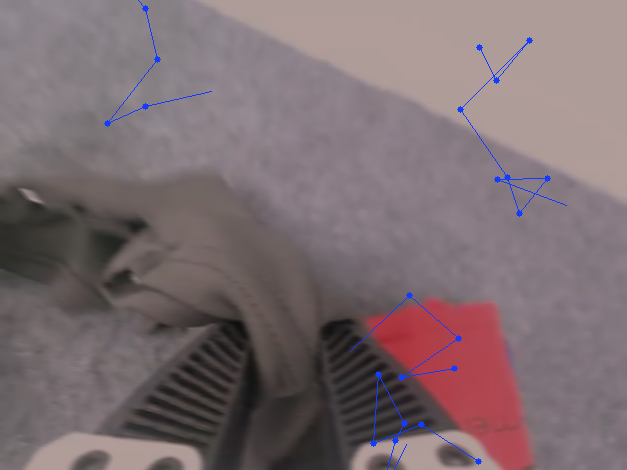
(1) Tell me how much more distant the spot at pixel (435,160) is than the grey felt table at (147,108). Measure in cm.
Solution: ~8.1 centimeters.
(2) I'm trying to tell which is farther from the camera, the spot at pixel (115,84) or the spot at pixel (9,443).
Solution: The spot at pixel (115,84).
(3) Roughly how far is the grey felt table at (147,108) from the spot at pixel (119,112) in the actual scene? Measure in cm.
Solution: ~2.2 centimeters.
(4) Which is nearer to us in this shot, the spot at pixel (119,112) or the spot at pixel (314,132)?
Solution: The spot at pixel (119,112).
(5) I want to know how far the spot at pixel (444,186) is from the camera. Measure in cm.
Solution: ~44.2 centimeters.
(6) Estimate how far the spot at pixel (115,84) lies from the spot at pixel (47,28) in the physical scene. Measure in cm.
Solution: ~7.6 centimeters.
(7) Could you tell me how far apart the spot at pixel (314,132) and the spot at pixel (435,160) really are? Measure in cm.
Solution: ~12.9 centimeters.
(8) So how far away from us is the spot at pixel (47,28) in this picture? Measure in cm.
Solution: ~37.1 centimeters.
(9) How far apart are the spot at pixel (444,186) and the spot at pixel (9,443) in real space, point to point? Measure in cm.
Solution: ~39.6 centimeters.
